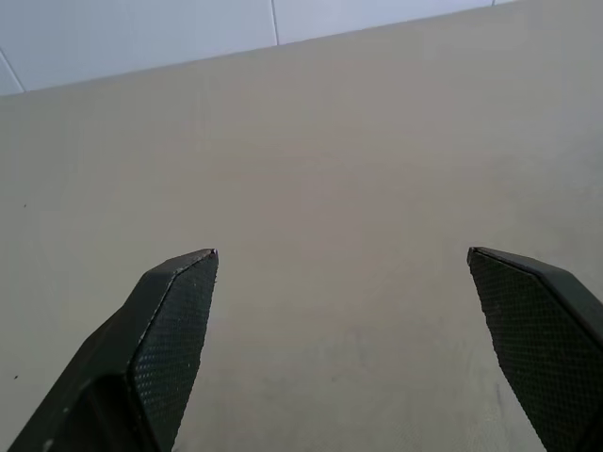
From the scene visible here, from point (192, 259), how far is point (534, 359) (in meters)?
0.076

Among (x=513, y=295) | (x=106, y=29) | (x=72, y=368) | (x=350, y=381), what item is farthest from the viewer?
(x=106, y=29)

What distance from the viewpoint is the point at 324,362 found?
0.533 ft

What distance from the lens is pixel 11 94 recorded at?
0.549 meters

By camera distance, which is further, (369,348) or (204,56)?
(204,56)

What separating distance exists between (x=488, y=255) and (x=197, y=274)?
72 millimetres

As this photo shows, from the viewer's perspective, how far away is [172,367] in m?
0.071

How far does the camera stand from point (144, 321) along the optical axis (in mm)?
63

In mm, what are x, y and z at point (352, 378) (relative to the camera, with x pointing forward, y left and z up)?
(155, -21, -63)

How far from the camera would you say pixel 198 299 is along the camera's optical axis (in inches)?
3.45

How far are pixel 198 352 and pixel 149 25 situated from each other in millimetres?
575

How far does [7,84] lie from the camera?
526 millimetres

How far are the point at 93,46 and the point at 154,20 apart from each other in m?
0.095

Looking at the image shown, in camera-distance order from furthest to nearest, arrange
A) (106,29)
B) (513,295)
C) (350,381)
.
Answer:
(106,29), (350,381), (513,295)

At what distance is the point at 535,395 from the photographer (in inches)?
2.93

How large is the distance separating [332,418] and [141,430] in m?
0.099

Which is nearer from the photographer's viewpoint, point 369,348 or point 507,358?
point 507,358

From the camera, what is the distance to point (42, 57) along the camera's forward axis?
0.516 metres

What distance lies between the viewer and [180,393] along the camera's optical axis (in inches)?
2.92

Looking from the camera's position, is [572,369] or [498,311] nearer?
[572,369]

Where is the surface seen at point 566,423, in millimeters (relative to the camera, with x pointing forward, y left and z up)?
(66, -47, -35)

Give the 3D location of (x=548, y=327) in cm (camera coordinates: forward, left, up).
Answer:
(7.0, -4.7, -1.9)

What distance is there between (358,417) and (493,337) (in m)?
0.073
